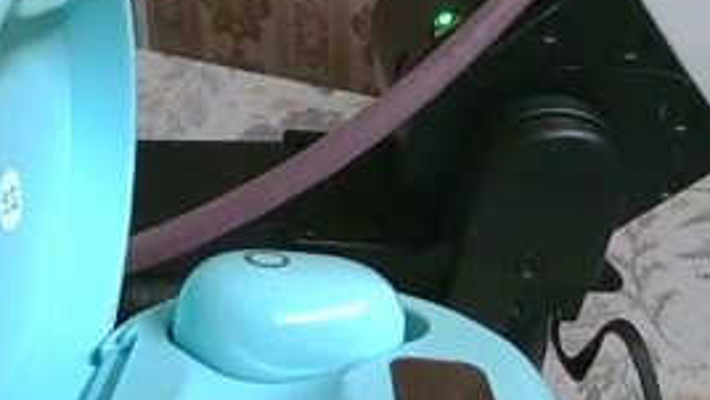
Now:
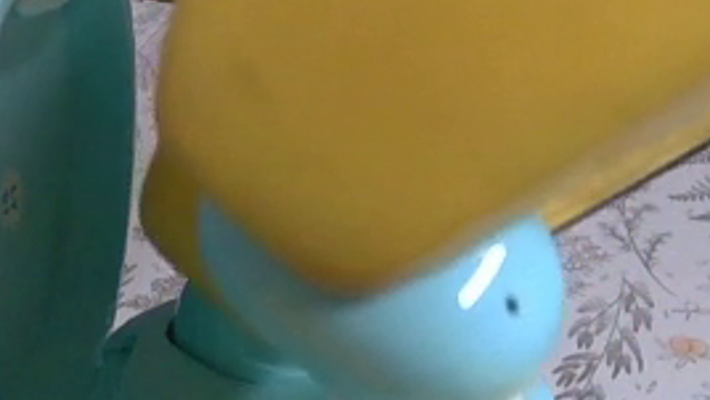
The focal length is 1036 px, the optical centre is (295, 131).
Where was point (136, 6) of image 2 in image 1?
[162, 58]
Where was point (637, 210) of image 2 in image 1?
[646, 268]
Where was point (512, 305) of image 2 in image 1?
moved
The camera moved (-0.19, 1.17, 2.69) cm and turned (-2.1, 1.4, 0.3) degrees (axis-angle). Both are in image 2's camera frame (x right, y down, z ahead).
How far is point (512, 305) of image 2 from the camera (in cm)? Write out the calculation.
Same point in image 1: it moved, so can't triangulate
Depth: about 5.4 cm
